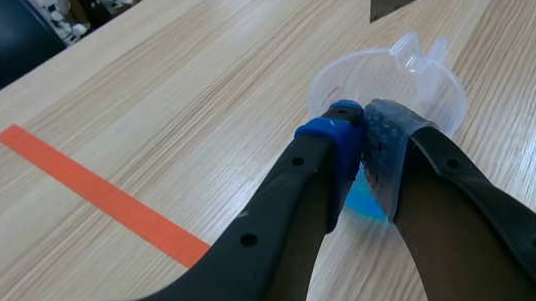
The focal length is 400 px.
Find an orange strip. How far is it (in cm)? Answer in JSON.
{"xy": [149, 224], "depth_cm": 28.9}
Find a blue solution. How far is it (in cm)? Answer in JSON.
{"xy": [360, 199], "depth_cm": 25.9}
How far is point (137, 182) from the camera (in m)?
0.317
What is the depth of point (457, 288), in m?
0.075
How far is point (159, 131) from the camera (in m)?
0.355
